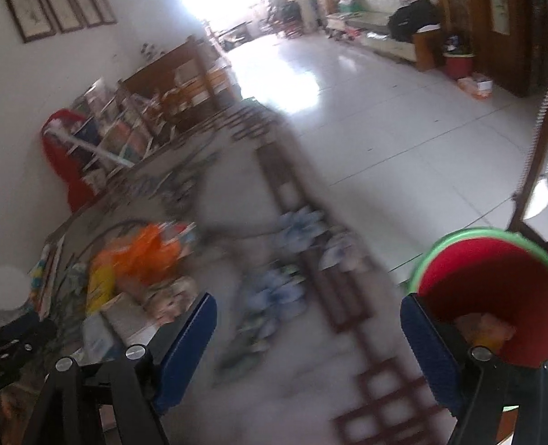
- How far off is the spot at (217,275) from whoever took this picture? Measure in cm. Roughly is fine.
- About 34 cm from the camera.
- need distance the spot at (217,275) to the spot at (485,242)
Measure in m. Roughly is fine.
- My estimate is 0.37 m.
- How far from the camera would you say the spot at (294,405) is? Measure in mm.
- Depth: 210 mm.
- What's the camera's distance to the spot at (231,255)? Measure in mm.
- Roughly 353 mm from the viewpoint.
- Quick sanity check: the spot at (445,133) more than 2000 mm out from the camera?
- Nope.
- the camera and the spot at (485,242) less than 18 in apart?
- Yep.
